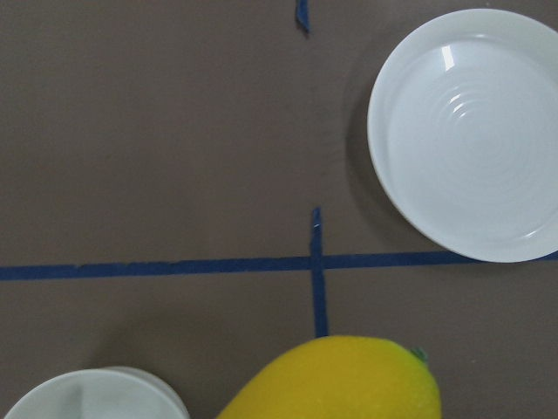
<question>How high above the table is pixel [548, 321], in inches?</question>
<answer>0.0 inches</answer>
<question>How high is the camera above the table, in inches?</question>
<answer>11.5 inches</answer>
